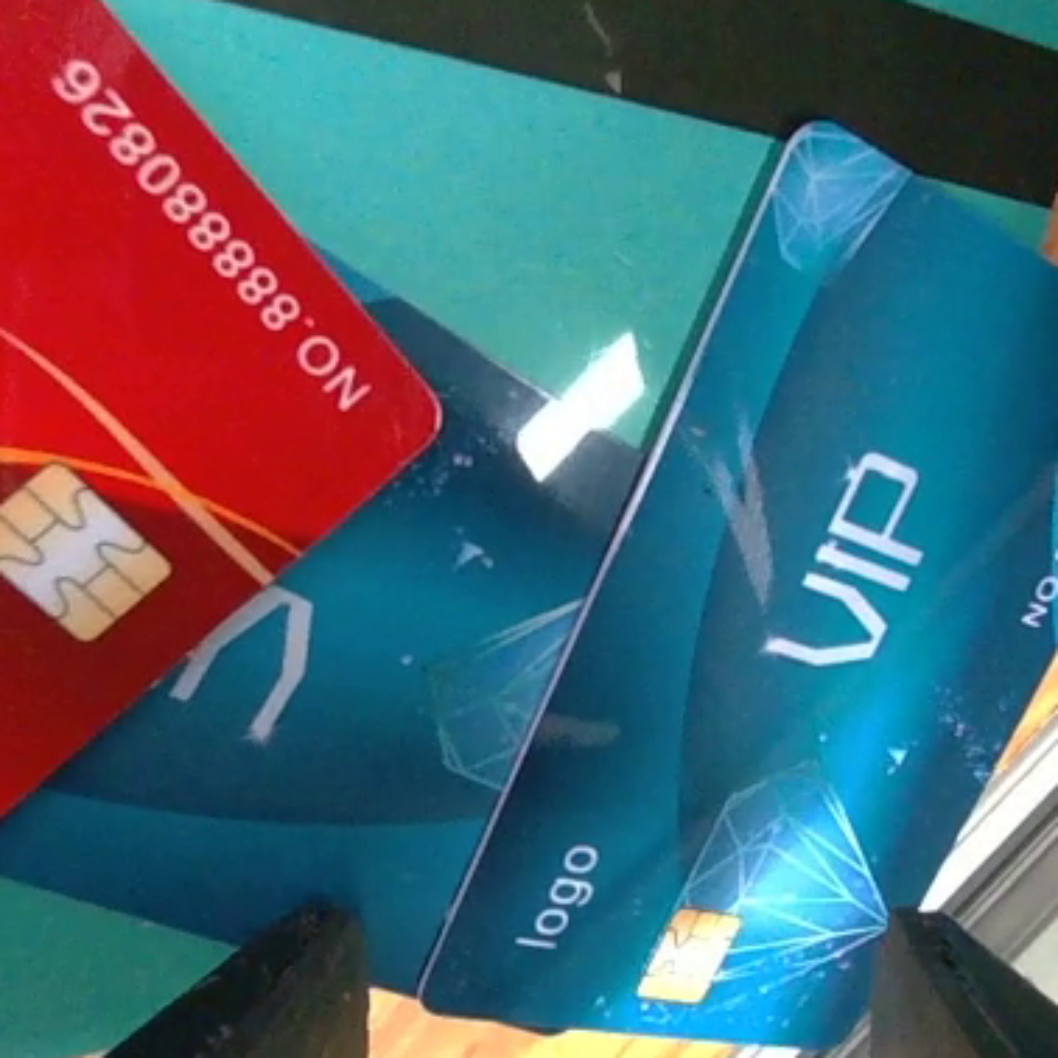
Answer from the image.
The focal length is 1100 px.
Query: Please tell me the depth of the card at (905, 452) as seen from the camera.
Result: Measured from the camera, the card at (905, 452) is 10.0 centimeters away.
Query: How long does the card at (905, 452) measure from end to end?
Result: From one end to the other, the card at (905, 452) is roughly 8.5 centimeters.
